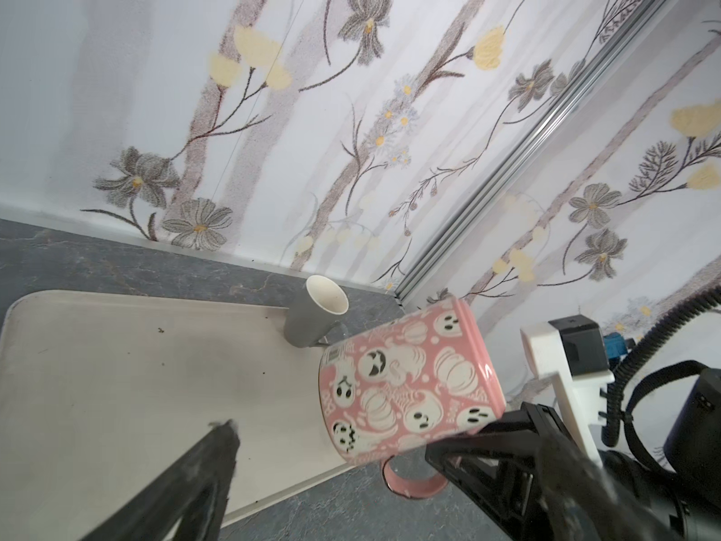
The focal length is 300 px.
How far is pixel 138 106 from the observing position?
0.422 metres

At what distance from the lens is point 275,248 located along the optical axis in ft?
2.187

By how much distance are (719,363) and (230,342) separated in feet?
2.677

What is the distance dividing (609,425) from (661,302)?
0.547 meters

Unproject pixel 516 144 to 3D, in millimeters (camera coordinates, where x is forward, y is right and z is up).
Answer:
(760, 412, 311)

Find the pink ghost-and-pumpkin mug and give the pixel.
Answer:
[406, 389]

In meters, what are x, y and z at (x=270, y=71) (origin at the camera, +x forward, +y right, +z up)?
(0.453, -0.130, 0.274)

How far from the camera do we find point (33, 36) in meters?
0.349

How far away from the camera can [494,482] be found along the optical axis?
21.7cm

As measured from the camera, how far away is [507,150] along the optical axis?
2.514ft

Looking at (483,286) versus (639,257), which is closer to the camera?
(639,257)

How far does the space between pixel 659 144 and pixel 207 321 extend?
90.5 centimetres

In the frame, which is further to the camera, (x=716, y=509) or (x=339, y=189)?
(x=339, y=189)

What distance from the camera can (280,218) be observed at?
624 millimetres

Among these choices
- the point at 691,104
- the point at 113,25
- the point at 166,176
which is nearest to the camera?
the point at 113,25

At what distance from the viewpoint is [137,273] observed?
455mm

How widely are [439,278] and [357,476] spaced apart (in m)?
0.581

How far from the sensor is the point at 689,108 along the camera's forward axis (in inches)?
21.43

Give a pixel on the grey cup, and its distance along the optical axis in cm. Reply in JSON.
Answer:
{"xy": [317, 309], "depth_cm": 47.5}
